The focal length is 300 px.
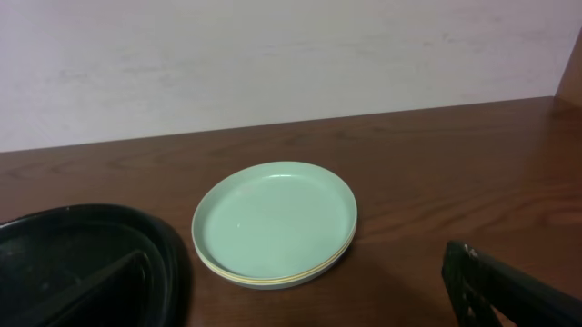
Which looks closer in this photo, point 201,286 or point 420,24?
point 201,286

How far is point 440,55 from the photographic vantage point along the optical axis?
531 millimetres

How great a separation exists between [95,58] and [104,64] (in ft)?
0.05

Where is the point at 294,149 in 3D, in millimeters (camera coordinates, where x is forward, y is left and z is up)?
(507, -10, 22)

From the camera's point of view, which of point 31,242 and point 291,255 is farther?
point 31,242

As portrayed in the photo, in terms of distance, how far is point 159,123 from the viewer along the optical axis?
1.978ft

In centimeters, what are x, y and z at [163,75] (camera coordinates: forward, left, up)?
(55.0, 23.4, 16.2)

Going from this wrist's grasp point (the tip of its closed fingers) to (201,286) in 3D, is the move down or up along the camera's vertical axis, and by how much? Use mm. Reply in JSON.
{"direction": "down", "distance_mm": 87}

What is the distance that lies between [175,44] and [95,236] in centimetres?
34.4

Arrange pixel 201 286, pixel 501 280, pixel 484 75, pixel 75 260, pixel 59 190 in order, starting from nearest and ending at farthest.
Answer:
pixel 501 280 < pixel 201 286 < pixel 75 260 < pixel 59 190 < pixel 484 75

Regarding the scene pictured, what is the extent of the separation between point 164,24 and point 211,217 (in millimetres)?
362

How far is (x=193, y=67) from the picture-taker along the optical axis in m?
0.54

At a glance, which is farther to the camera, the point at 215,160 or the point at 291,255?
the point at 215,160

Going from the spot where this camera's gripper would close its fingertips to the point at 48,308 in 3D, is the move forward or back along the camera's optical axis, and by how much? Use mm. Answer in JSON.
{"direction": "back", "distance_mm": 33}

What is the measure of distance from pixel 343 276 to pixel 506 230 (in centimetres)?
18.3

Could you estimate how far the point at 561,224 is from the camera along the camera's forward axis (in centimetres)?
30.8

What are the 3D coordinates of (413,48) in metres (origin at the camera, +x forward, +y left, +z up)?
(0.524, -0.223, 0.203)

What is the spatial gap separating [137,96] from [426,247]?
21.90 inches

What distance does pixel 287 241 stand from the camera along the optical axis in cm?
31.7

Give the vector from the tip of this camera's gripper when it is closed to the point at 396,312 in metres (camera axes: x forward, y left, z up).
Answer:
(0.151, -0.091, -0.092)

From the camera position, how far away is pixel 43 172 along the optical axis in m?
0.53

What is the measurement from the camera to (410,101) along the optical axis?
1.893 ft

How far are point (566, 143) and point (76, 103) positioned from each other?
853 mm

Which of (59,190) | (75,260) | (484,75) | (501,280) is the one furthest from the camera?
(484,75)

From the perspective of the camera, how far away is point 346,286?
0.27 meters

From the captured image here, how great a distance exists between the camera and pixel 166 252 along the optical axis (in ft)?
1.02

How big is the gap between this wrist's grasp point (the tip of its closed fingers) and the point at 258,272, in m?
0.21
